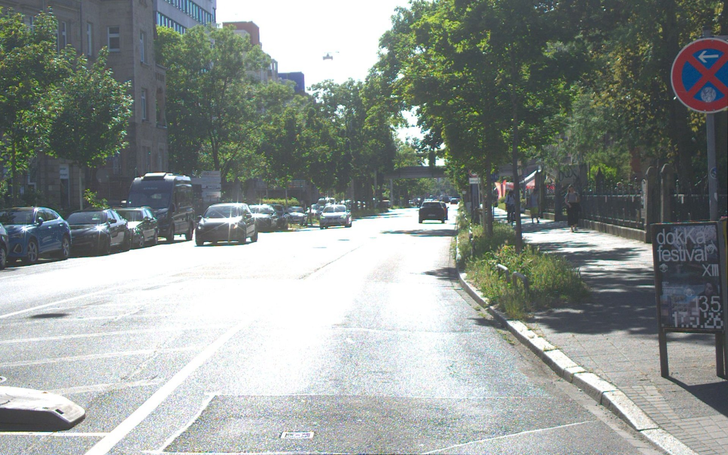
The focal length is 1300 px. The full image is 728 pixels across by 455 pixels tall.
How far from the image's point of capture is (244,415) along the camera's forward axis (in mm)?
9545

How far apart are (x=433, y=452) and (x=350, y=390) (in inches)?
98.0

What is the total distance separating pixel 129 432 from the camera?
28.2ft

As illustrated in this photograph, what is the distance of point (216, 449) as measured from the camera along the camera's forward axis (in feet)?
26.7

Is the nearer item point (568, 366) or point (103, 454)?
point (103, 454)

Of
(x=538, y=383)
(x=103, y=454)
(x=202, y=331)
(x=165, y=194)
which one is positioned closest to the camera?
(x=103, y=454)

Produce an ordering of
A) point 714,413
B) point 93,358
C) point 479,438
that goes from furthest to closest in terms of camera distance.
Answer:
point 93,358 > point 714,413 > point 479,438

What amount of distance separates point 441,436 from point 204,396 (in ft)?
8.13

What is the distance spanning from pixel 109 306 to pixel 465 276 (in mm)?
10981

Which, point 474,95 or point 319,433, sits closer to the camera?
point 319,433

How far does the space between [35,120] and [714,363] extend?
3310 cm

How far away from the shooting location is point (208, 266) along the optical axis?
3000 cm

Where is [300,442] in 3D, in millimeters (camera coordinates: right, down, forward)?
(-397, 1418, 8442)

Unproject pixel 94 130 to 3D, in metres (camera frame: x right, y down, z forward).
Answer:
(-10.00, -3.43, 48.62)

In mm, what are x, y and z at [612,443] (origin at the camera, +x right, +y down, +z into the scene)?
(1631, 1419, 8437)

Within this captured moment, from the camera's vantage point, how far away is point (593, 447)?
825 centimetres

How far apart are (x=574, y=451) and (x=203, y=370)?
4.54 m

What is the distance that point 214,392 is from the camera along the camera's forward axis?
34.5 feet

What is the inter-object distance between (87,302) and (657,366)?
10.5m

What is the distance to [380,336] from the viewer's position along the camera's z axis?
48.4 feet

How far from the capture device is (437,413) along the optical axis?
375 inches

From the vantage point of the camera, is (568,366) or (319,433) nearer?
(319,433)

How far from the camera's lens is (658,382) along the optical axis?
10.5 meters
